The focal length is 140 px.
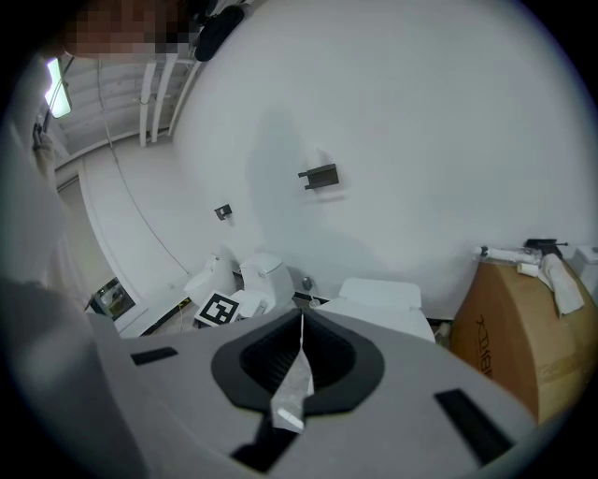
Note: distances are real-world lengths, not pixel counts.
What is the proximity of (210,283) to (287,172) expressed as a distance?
1.509 m

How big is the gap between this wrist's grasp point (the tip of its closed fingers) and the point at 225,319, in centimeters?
16.2

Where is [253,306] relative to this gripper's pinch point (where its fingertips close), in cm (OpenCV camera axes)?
(-30.8, 38.1, 75.2)

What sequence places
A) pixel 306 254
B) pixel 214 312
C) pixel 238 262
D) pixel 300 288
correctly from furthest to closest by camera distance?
pixel 238 262
pixel 300 288
pixel 306 254
pixel 214 312

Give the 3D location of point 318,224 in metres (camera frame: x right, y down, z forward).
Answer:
(0.104, -0.103, 0.856)

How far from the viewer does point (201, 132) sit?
1.050 meters

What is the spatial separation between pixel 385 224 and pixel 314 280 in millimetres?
712

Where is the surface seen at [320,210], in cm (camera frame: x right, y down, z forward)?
(11.4, -17.4, 80.4)

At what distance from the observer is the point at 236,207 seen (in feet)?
4.127

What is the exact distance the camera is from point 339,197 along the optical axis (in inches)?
27.81

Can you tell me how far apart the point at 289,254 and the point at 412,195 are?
3.020 feet

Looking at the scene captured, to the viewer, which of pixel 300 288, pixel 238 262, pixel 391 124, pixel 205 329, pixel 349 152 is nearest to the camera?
pixel 205 329

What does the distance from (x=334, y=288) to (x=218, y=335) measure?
107.8cm

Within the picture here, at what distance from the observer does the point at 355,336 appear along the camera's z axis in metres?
0.066

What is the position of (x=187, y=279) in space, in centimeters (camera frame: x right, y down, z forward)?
(-185.1, 62.4, 188.2)

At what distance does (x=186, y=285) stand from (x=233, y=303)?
6.108 feet

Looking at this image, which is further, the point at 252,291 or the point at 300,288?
the point at 300,288

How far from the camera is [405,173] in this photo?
481 millimetres

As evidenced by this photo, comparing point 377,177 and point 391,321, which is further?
point 377,177

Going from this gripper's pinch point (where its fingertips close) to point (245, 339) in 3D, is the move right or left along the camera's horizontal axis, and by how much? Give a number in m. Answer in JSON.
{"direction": "left", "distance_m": 0.023}

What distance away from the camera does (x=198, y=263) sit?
2.037 meters

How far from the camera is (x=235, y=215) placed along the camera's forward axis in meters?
1.338

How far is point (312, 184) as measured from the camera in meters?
0.667

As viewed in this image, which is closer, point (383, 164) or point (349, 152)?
point (383, 164)

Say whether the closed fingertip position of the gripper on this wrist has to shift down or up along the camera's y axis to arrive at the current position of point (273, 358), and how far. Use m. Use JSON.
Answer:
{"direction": "down", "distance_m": 0.019}

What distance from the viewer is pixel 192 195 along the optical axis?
1.762m

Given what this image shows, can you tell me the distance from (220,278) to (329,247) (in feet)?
4.606
